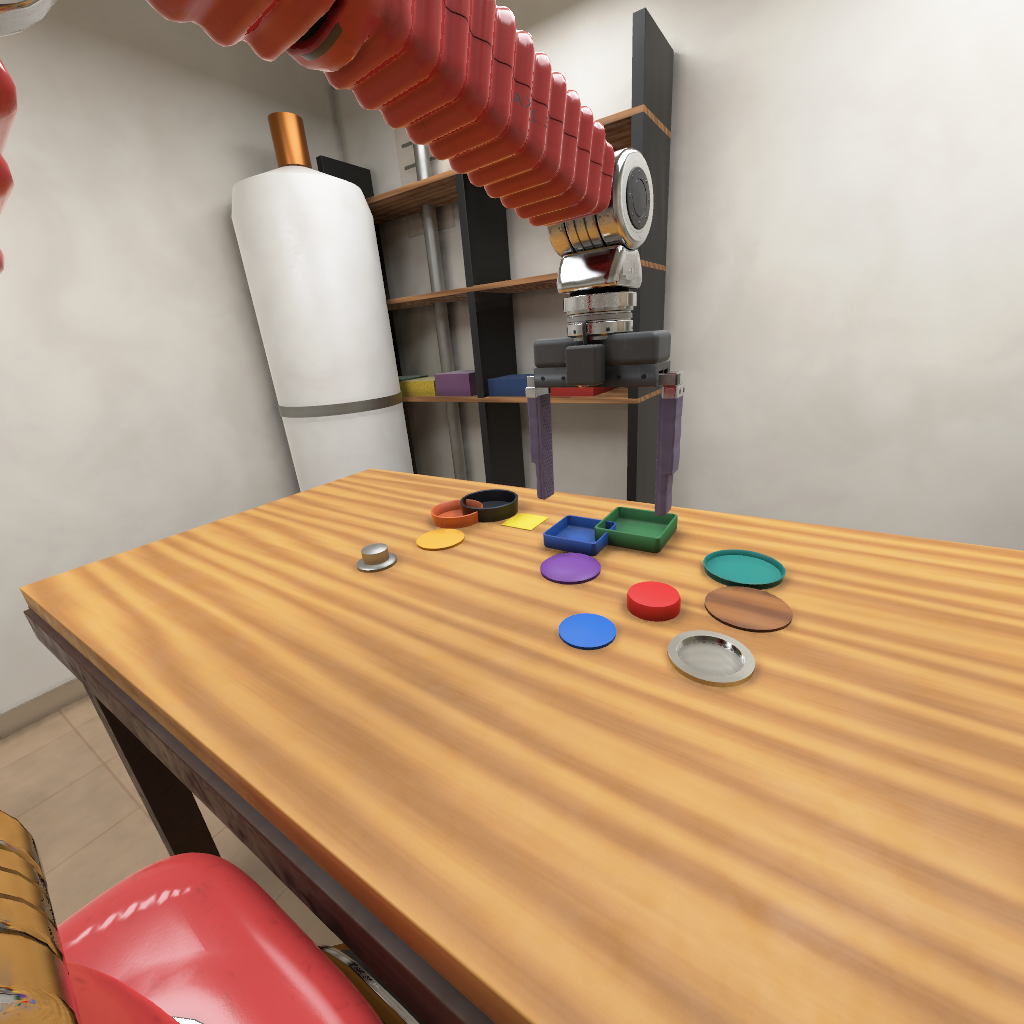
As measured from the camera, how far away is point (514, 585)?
690 mm

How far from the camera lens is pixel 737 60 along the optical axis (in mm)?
1507

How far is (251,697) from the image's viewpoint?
507 mm

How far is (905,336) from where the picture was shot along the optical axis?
1510 mm

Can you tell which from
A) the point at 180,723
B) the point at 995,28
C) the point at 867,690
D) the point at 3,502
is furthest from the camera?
the point at 3,502

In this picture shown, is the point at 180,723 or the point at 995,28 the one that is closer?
the point at 180,723

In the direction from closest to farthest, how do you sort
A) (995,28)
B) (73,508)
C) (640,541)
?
1. (640,541)
2. (995,28)
3. (73,508)

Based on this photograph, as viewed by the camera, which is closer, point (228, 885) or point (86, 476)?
point (228, 885)

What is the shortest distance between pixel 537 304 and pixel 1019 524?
195.9 cm

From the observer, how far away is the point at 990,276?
136.5 cm

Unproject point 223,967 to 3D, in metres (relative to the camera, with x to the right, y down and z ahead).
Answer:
(-0.200, 0.315, 0.320)

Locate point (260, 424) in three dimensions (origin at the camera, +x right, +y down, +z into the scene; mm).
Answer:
(-1261, -439, 2314)

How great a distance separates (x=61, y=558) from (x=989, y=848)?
250.1 centimetres

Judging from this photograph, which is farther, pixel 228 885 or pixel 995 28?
pixel 995 28

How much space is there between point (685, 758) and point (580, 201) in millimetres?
460

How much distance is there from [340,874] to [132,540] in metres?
2.17

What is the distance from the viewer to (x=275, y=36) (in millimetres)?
211

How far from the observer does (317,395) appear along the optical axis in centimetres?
210.0

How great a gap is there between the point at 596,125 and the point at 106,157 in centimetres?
231.8

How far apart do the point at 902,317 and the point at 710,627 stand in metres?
1.59

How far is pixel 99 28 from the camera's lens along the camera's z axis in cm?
165.2

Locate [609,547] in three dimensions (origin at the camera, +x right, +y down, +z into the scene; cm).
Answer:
(16.6, 6.0, 78.5)

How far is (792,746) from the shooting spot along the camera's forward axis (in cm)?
39.7
